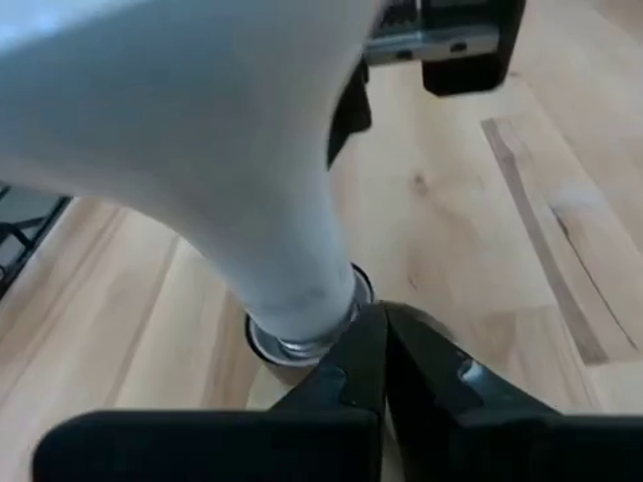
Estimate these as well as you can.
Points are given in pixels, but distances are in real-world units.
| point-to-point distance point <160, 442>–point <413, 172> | 271 mm |
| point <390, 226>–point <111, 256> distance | 205 mm |
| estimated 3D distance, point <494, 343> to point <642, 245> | 87 mm |
